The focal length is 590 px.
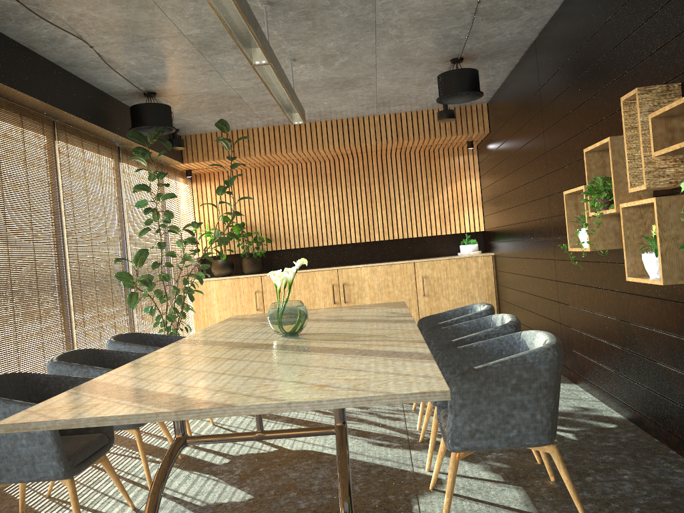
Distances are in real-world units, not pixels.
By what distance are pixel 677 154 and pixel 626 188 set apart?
23.2 inches

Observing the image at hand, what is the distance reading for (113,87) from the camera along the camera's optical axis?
21.0ft

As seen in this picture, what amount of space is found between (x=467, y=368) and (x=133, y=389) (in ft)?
6.22

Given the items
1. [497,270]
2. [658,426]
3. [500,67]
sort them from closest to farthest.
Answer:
[658,426] < [500,67] < [497,270]

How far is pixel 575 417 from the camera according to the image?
4.74 m

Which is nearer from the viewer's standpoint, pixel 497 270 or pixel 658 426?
pixel 658 426

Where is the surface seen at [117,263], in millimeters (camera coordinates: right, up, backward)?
(-2663, -83, -7019)

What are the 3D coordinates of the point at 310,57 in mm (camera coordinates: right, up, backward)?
(-315, 2024, -6013)

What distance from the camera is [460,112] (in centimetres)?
885

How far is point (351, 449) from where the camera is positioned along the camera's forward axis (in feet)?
14.7

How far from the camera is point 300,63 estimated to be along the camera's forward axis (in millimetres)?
6190

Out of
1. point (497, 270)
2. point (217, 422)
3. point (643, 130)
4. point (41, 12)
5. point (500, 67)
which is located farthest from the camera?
point (497, 270)

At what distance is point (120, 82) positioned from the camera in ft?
20.5

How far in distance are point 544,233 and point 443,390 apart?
15.1 ft

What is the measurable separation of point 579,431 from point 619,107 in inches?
93.7

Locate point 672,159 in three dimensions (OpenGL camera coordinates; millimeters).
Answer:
(1887, 554, -3377)

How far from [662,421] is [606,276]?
122 centimetres

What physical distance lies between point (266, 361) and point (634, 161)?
8.19 ft

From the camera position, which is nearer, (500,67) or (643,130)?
(643,130)

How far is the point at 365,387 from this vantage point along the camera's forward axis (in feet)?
7.90

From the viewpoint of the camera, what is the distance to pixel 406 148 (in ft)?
31.7

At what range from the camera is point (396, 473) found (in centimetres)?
391

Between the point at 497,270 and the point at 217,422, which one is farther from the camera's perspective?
the point at 497,270
